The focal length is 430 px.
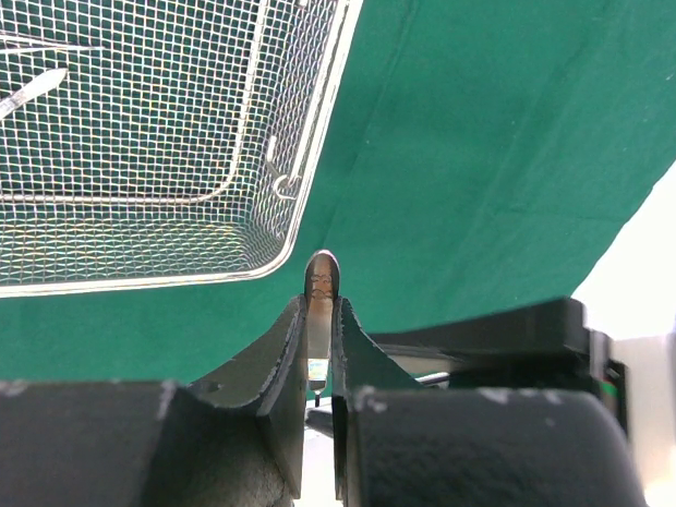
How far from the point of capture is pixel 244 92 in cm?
27.0

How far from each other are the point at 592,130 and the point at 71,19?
48.8 centimetres

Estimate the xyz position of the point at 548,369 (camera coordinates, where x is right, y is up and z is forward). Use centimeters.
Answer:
(9.0, -4.9, 18.0)

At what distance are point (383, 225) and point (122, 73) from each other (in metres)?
0.246

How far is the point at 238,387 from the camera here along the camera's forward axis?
0.072 meters

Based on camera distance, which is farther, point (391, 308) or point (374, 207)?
point (391, 308)

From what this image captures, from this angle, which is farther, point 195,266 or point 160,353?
point 160,353

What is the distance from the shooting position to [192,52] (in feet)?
0.803

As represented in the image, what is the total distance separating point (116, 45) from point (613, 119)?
49.3 cm

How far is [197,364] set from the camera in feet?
1.337

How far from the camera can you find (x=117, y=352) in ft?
1.161

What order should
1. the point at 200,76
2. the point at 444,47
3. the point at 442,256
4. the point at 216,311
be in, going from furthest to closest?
1. the point at 442,256
2. the point at 216,311
3. the point at 444,47
4. the point at 200,76

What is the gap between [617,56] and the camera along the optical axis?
41.2 cm

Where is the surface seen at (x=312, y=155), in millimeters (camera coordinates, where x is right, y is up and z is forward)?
(-14, 55, 243)

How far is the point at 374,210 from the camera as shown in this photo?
389 millimetres

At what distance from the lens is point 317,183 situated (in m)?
0.342

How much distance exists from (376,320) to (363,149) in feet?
0.741

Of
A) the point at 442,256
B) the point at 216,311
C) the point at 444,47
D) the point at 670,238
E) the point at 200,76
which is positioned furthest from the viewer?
the point at 670,238

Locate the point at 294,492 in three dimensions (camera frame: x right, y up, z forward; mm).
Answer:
(-8, -43, 76)

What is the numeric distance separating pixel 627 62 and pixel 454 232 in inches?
9.40

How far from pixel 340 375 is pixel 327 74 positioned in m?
0.179

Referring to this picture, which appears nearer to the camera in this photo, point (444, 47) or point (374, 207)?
point (444, 47)

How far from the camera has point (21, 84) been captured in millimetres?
217
